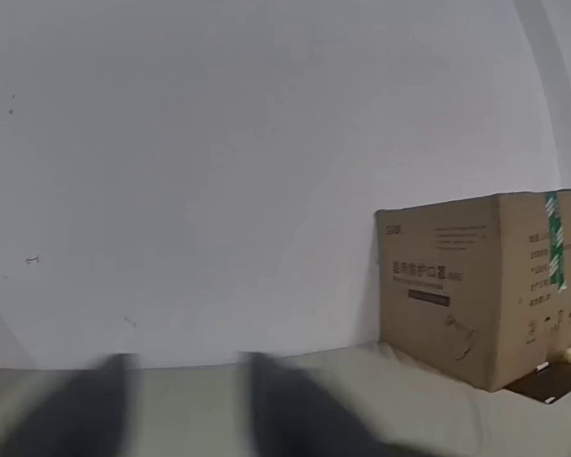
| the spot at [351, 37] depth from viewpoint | 1.4 m |
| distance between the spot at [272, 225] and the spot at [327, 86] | 0.6 m |
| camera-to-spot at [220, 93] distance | 1.2 m |
